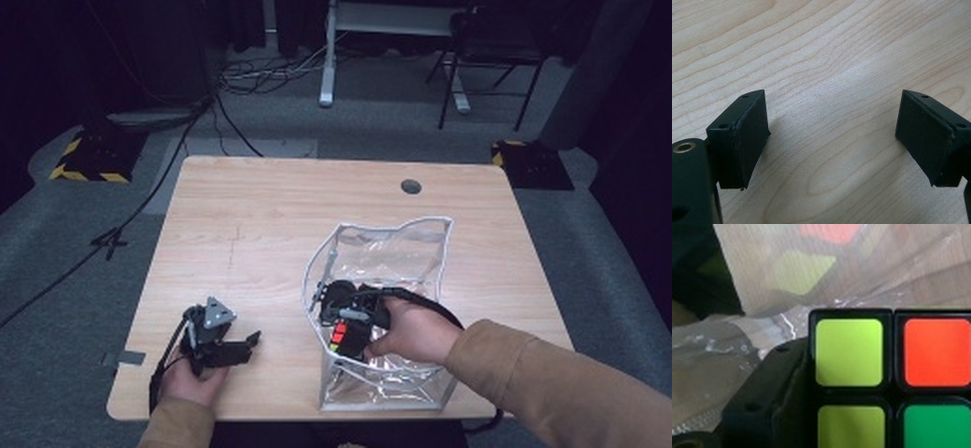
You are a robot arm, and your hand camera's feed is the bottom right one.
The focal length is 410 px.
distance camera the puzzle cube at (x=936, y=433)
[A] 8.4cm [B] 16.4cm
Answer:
[A] 8.4cm
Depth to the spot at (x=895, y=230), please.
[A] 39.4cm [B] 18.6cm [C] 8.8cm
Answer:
[B] 18.6cm
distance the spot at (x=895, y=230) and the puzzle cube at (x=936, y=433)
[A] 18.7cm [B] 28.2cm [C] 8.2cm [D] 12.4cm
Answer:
[D] 12.4cm
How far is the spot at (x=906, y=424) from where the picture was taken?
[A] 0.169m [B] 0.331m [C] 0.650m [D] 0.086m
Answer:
[D] 0.086m
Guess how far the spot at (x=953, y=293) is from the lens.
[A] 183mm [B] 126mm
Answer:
[A] 183mm
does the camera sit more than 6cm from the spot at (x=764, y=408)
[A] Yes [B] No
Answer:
[A] Yes
